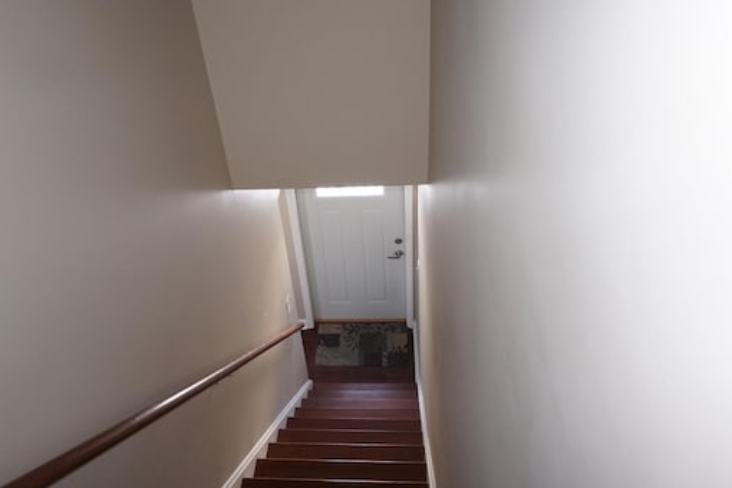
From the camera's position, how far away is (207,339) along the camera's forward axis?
6.80 ft

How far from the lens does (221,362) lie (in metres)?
2.24

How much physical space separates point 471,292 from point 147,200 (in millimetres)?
1121

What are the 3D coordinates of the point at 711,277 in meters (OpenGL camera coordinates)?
(0.21, -0.02, -0.31)

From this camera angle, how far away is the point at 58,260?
3.71 feet

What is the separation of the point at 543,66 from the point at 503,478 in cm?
76

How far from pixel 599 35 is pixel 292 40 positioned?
197 cm

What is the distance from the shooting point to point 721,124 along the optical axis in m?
0.29

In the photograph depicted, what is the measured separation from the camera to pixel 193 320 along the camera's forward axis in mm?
1930

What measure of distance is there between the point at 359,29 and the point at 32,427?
1.92 meters

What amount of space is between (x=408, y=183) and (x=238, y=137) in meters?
0.96

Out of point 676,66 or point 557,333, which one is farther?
point 557,333

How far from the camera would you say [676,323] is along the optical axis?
341 millimetres

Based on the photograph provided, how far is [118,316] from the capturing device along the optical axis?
1405 mm

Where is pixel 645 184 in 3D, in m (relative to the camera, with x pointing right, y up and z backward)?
(0.21, 0.05, -0.37)

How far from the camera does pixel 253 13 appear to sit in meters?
2.07

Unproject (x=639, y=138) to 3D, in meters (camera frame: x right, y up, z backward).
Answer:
(0.21, 0.08, -0.37)

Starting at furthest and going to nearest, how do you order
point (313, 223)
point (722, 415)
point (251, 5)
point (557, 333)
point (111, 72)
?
point (313, 223) → point (251, 5) → point (111, 72) → point (557, 333) → point (722, 415)

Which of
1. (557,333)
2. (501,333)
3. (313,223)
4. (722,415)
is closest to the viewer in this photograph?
(722,415)

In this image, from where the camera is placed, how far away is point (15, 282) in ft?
3.27

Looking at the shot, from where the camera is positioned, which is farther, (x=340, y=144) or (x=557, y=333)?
(x=340, y=144)

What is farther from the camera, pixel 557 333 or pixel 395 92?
pixel 395 92

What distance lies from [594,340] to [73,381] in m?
1.27
